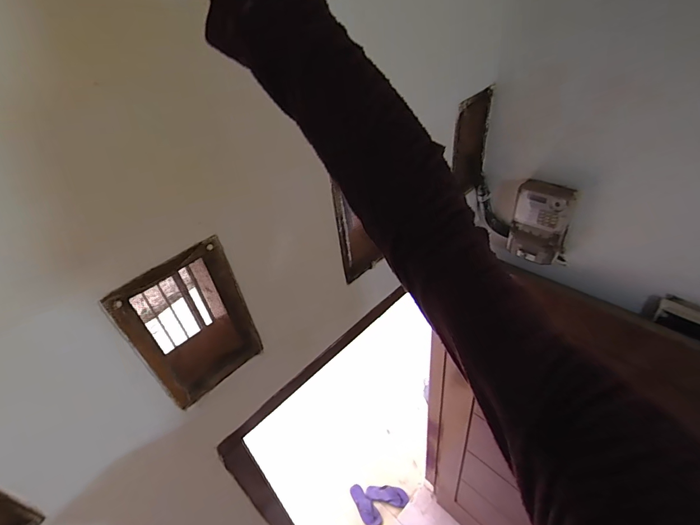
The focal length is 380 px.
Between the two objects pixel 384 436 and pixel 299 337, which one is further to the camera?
pixel 384 436

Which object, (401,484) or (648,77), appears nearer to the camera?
(648,77)

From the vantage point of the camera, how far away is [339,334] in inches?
32.18

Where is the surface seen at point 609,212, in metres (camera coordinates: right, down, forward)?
(0.546, -0.104, 0.796)

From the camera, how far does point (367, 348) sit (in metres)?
2.624

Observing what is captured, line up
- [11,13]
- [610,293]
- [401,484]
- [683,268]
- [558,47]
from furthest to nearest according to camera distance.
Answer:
[401,484] → [610,293] → [558,47] → [683,268] → [11,13]

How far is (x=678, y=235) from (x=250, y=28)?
0.758m

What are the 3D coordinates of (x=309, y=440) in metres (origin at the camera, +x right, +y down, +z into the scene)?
(-0.280, 1.230, 2.610)

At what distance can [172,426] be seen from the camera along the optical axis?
0.637m

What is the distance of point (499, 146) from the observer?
44.59 inches

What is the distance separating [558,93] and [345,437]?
243.1 centimetres

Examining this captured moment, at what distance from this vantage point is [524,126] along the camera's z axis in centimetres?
100.2

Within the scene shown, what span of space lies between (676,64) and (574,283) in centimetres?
77.8

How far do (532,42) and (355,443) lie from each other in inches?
97.54

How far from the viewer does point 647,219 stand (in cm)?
68.8

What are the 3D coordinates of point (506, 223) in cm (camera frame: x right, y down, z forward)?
(41.3, -10.4, 99.9)

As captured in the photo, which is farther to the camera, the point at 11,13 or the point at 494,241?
the point at 494,241

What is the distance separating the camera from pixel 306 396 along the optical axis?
264.4 cm

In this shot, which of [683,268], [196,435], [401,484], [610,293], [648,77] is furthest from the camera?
[401,484]

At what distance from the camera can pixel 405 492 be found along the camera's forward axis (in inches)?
94.35

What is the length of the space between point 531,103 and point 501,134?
6.90 inches

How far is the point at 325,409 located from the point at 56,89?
254.5 centimetres

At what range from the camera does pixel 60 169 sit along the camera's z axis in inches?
19.26
